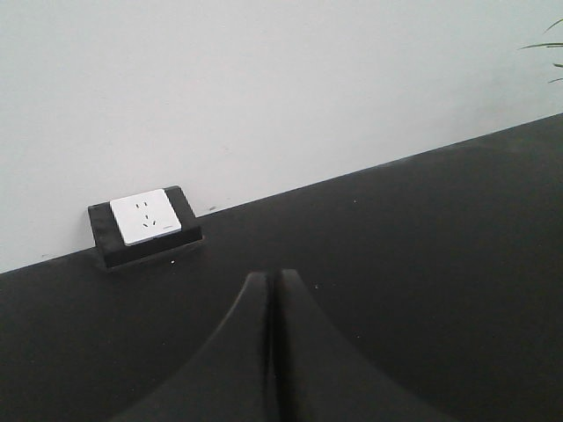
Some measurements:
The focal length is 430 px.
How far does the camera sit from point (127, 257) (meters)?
roughly 0.627 meters
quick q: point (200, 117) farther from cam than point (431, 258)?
yes
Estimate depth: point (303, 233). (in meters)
roughly 0.674 meters
